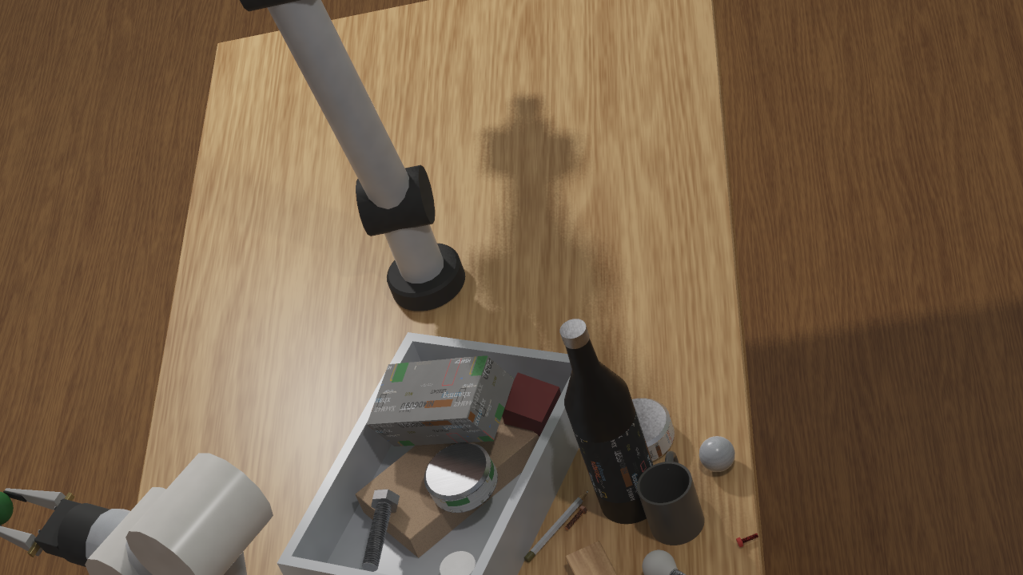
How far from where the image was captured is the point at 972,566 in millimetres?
3372

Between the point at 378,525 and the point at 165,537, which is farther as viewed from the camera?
the point at 378,525

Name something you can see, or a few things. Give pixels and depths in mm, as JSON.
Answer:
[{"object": "pencil", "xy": [555, 528], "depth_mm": 2631}]

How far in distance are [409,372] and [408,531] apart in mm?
202

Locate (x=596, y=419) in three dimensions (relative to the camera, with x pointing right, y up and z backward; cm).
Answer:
(9.6, -15.0, -249.0)

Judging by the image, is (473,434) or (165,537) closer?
(165,537)

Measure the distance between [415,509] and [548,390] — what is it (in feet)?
0.71

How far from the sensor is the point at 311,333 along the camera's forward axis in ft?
9.83

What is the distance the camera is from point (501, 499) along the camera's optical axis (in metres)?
2.69

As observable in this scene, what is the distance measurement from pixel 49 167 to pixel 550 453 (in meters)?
2.36

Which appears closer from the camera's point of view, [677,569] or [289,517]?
[677,569]

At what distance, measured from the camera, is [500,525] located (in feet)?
8.42

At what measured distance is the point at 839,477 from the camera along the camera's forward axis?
3.56m

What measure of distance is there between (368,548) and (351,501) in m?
0.12

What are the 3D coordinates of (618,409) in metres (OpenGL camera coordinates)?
(0.121, -0.138, -2.492)

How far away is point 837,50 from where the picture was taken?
170.00 inches

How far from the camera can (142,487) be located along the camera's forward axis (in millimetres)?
2870

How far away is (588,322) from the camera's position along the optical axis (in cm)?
287.5
